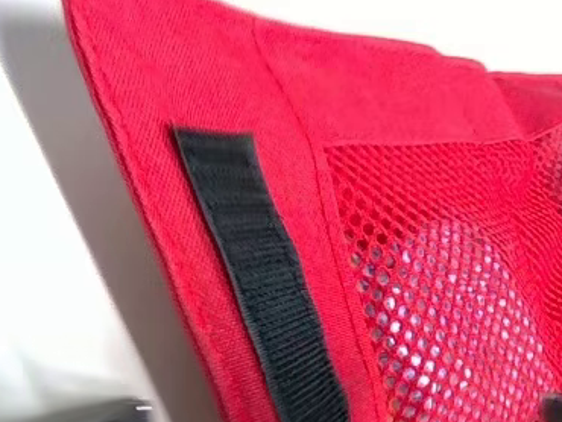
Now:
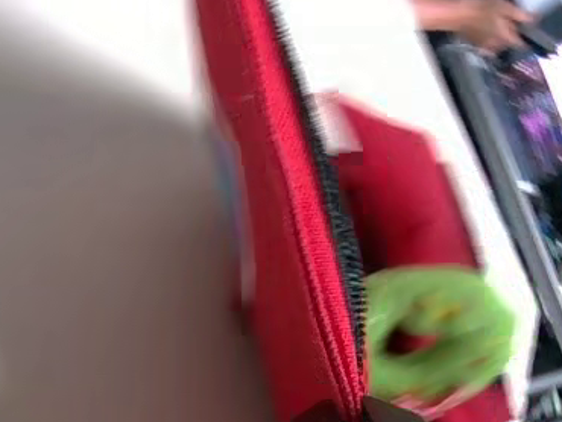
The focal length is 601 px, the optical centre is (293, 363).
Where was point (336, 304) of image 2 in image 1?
moved
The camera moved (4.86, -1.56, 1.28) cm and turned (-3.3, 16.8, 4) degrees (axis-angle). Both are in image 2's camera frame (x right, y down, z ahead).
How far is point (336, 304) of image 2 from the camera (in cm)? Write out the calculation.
Match in image 1: it moved, so can't triangulate
Depth by eye ≈ 8.9 cm
